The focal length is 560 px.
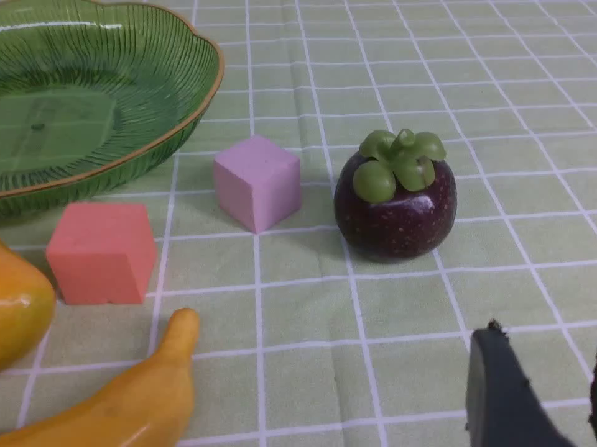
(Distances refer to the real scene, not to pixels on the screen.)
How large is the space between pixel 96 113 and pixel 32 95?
0.06m

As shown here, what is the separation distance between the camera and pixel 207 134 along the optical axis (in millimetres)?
384

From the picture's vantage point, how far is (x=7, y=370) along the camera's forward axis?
0.824 feet

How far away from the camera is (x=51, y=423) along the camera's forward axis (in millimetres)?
190

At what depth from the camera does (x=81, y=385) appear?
0.24 metres

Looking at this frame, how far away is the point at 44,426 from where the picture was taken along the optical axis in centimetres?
18.9

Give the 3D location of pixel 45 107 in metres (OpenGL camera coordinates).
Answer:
(-0.176, 0.081, -0.408)

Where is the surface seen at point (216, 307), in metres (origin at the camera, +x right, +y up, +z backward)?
(-0.039, -0.041, -0.274)

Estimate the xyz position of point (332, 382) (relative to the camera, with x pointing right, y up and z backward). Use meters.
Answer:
(0.015, -0.069, -0.242)

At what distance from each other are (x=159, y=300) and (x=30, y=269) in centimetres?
6.2

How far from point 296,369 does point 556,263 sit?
15.1 centimetres

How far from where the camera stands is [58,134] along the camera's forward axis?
384 millimetres

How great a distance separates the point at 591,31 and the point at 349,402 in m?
0.44

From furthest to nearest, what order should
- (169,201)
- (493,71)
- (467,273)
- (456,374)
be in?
(493,71) → (169,201) → (467,273) → (456,374)

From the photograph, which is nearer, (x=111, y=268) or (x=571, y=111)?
(x=111, y=268)

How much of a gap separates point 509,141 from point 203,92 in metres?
0.20

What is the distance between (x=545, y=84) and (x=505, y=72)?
31 millimetres

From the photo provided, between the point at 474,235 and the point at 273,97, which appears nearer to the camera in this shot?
the point at 474,235

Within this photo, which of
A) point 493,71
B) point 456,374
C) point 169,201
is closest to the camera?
point 456,374

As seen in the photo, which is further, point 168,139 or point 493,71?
point 493,71

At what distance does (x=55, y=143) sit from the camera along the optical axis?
0.38 m

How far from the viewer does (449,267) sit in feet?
0.95

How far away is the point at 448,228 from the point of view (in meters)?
0.28
